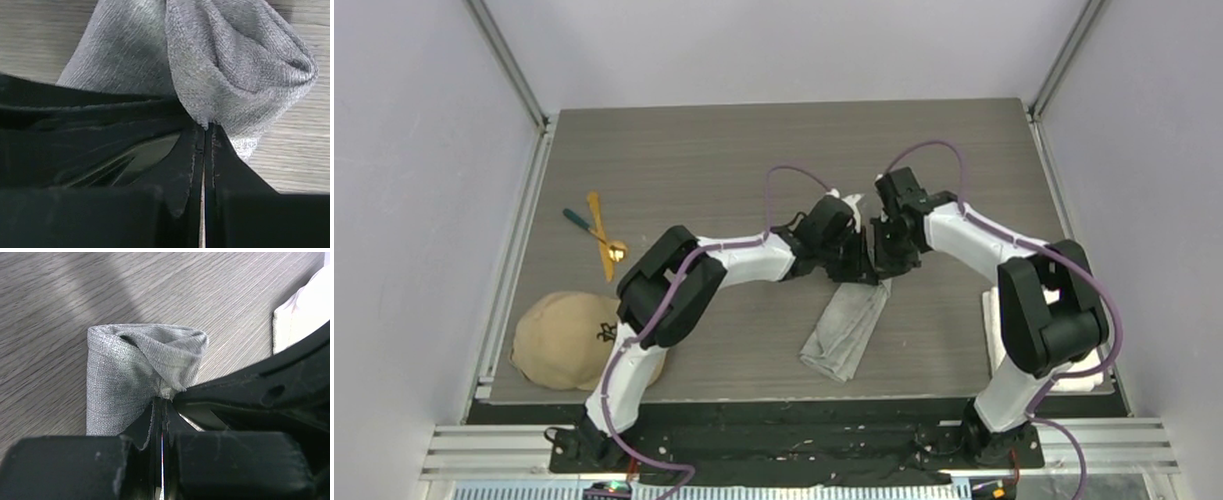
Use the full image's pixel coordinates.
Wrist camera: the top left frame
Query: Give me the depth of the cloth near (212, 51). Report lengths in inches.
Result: approximately 4.9 in
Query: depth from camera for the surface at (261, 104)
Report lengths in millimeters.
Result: approximately 127 mm
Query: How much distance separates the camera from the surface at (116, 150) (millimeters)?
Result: approximately 116 mm
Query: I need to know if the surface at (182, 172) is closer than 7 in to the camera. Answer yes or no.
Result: yes
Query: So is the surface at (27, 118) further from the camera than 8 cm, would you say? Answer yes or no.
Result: yes
